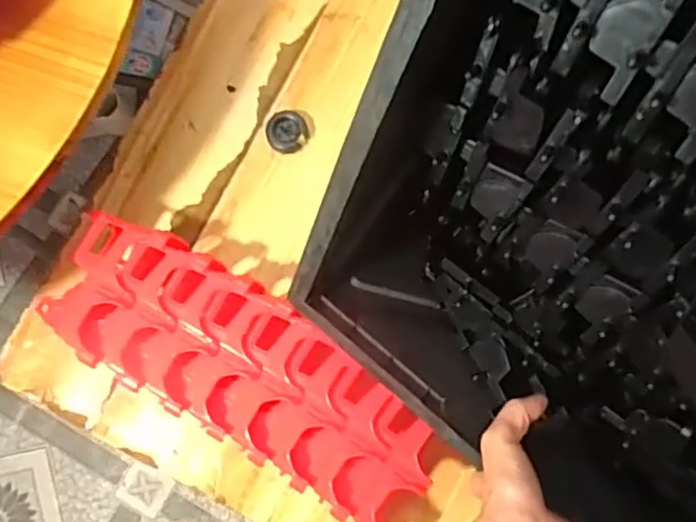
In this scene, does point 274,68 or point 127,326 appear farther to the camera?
point 274,68

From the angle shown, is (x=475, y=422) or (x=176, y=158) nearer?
(x=475, y=422)

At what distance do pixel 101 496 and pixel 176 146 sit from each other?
2.491 feet

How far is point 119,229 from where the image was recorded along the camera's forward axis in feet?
2.20

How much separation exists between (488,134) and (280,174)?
371mm

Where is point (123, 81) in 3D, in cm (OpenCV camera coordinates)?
(-42.4, -33.9, 124.9)

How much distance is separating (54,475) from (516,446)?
3.482 ft

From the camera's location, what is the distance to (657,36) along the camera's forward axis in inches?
12.46

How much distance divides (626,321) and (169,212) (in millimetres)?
501

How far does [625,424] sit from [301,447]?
1.000ft

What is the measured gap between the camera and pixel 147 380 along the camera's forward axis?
2.132 ft

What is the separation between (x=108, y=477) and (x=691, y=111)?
116.8cm

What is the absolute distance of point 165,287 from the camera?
65.1 cm

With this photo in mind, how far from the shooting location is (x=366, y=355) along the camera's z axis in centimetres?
51.9

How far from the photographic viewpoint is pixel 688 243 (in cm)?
37.3

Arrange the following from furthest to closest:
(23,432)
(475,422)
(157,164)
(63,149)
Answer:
(23,432) → (157,164) → (63,149) → (475,422)

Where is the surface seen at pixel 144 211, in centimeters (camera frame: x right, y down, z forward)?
(-22.8, -5.5, 73.6)

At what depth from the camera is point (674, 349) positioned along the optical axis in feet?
1.25

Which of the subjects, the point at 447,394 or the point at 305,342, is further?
the point at 305,342

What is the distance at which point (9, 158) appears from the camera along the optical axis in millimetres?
569

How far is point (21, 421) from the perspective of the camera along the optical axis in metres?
1.23

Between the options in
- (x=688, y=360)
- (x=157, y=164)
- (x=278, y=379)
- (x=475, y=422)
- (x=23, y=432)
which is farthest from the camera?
(x=23, y=432)

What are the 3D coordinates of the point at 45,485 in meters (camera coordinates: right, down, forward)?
(-0.558, 0.415, 1.211)
